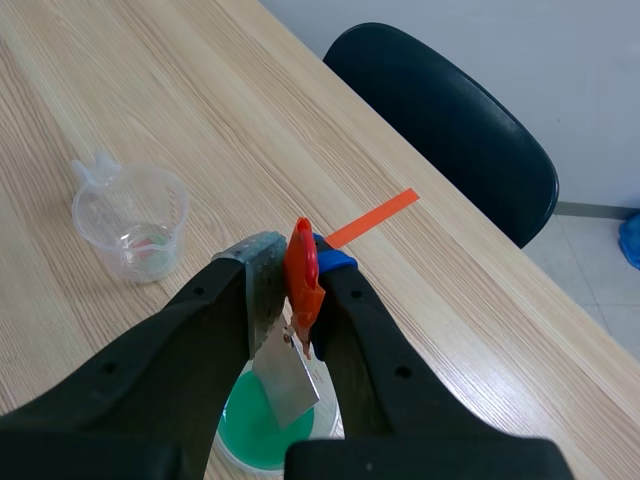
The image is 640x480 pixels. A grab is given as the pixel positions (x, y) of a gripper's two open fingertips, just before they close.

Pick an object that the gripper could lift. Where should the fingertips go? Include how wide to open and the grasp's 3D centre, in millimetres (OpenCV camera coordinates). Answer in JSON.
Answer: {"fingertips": [[57, 227], [125, 217]], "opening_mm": 56, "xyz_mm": [-213, -14, 354]}

